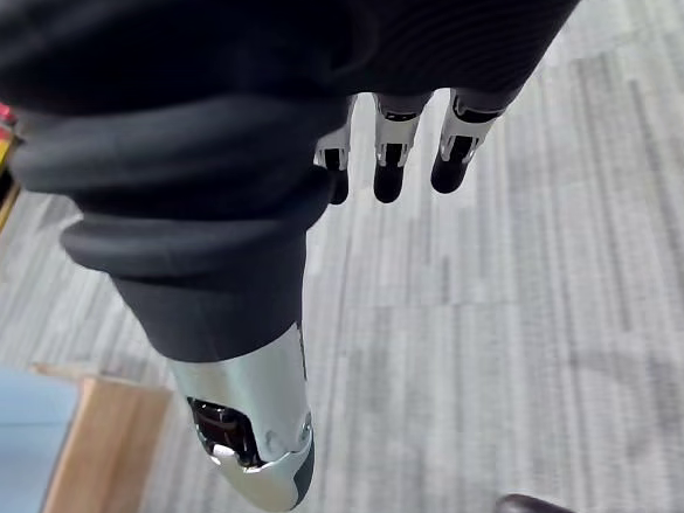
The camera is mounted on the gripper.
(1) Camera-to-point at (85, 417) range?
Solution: 27.5 inches
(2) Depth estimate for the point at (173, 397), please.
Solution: 34.3 inches
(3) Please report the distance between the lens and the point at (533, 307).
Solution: 22.2 inches
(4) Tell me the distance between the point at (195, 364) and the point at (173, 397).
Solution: 37.8 inches
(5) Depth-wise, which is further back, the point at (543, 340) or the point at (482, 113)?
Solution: The point at (543, 340)
